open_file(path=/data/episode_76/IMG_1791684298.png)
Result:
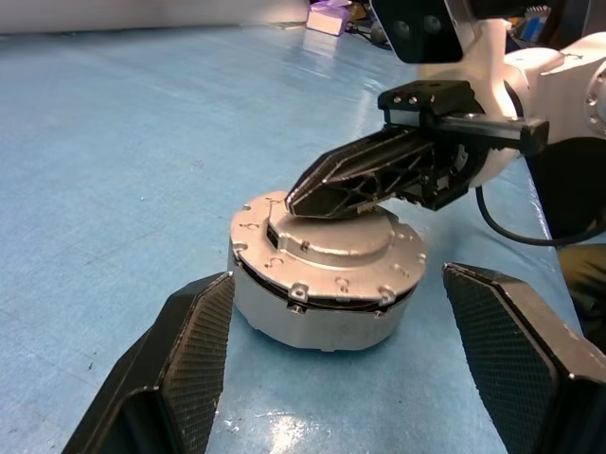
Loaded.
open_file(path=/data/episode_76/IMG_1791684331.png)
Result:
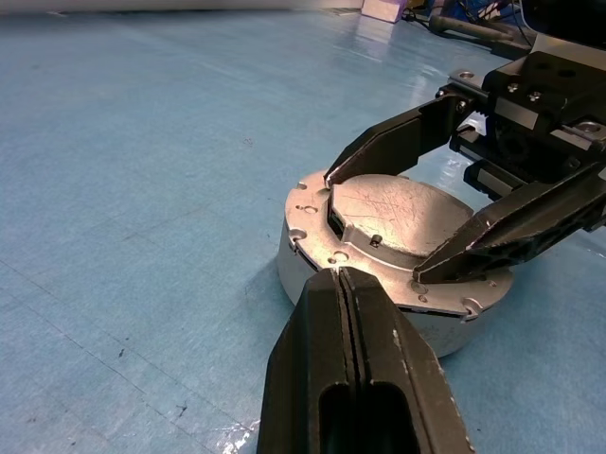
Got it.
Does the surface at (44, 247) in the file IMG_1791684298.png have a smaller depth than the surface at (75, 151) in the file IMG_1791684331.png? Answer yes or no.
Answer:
yes
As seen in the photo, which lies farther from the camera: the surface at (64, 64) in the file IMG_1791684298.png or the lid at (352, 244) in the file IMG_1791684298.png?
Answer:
the surface at (64, 64) in the file IMG_1791684298.png
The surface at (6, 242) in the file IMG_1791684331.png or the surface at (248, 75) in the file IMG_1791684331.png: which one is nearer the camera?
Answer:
the surface at (6, 242) in the file IMG_1791684331.png
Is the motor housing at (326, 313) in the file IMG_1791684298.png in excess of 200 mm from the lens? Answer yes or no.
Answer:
no
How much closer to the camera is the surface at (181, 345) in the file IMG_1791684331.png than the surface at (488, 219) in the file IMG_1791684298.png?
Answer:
156 mm
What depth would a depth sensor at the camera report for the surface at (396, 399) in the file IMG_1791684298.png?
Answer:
~152 mm
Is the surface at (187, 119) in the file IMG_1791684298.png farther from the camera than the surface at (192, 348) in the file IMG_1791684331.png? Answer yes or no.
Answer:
yes
